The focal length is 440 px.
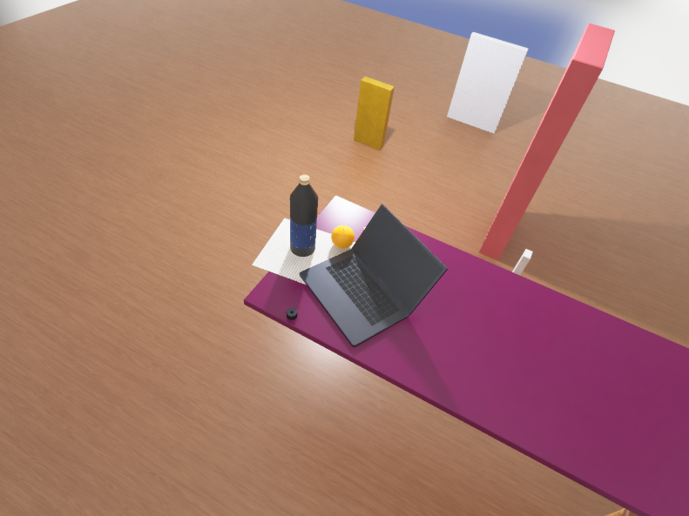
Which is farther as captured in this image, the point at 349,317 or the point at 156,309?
the point at 156,309

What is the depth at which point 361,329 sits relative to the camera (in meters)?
1.34

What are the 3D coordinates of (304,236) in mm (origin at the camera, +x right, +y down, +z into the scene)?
(-130, -71, 1439)

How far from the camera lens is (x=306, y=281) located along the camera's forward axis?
1.44 metres

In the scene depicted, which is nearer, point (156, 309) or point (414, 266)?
point (414, 266)

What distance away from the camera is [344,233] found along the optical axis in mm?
1505

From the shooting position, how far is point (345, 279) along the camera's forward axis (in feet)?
4.77

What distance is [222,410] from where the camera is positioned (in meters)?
2.06

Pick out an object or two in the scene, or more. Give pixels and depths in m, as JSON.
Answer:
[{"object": "bottle", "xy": [303, 218], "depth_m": 1.379}, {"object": "laptop", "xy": [374, 278], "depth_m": 1.467}]

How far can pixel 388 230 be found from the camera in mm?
1443

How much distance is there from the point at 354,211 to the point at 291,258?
333 mm

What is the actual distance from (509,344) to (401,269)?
0.40 metres

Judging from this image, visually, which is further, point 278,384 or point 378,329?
point 278,384

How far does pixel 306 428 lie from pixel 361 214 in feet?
3.43

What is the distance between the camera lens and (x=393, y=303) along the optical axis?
4.619ft

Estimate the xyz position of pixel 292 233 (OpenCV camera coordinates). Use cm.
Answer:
(-17.2, -8.1, 145.3)

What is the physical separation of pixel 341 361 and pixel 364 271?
3.063ft

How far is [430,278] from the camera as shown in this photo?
52.59 inches
